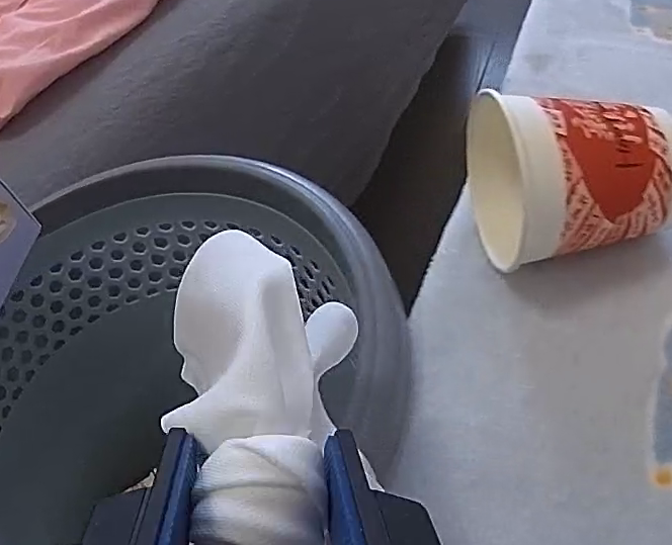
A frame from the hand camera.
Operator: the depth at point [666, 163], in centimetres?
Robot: 21.6
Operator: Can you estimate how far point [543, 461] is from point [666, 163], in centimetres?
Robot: 12.2
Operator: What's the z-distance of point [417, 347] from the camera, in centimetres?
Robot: 24.0
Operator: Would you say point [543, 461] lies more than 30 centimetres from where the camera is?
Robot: no
